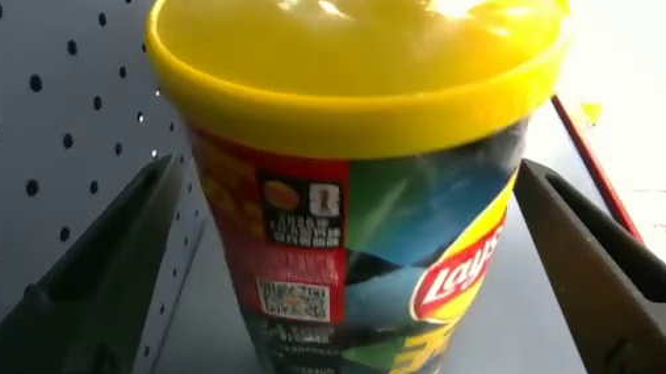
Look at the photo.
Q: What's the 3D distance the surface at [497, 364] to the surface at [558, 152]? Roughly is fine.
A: Around 0.19 meters.
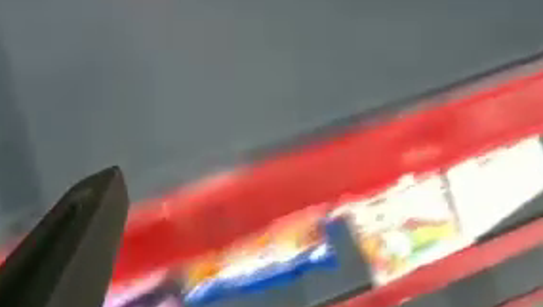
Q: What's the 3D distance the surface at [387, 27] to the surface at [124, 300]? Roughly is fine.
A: Around 0.44 meters.
